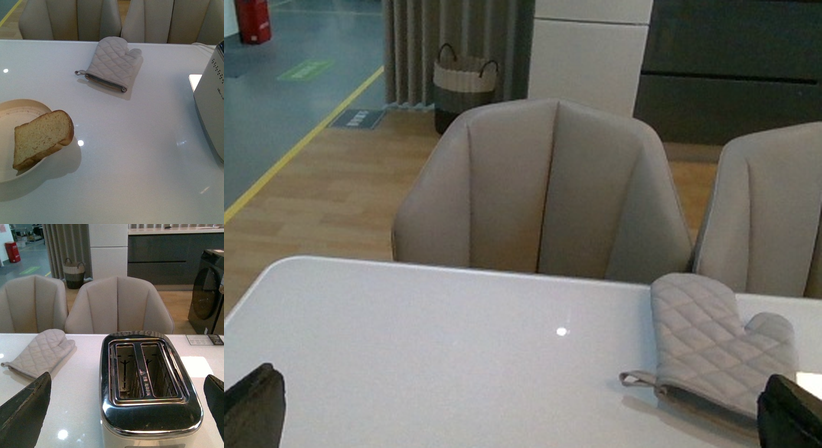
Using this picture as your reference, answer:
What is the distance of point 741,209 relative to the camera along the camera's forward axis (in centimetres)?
89.6

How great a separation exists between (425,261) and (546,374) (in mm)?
352

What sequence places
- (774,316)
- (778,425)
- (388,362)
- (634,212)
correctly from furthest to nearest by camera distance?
1. (634,212)
2. (774,316)
3. (388,362)
4. (778,425)

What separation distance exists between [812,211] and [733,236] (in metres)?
0.150

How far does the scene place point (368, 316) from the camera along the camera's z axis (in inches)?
27.40

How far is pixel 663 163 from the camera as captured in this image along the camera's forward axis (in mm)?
920

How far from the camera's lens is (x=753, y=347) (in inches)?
25.34

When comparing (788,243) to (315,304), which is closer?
(315,304)

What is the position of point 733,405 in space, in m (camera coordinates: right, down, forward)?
(0.196, 0.170, 0.546)

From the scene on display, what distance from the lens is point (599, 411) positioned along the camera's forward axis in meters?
0.575

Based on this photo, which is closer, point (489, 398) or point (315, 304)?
point (489, 398)

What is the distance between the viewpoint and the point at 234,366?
1.939ft

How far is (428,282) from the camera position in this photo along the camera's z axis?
0.781 metres

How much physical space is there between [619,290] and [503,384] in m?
0.252

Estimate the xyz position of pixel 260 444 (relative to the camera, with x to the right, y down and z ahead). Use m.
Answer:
(-0.041, 0.035, 0.084)

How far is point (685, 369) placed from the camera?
591 millimetres

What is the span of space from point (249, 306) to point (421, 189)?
306 mm

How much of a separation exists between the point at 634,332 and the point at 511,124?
38.1cm

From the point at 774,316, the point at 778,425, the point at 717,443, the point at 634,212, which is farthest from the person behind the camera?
the point at 634,212

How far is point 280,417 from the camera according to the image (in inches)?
3.70

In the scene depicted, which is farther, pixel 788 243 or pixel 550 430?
pixel 788 243

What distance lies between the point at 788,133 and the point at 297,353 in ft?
2.561

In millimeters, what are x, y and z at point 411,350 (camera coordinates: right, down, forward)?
(-129, 145, 641)
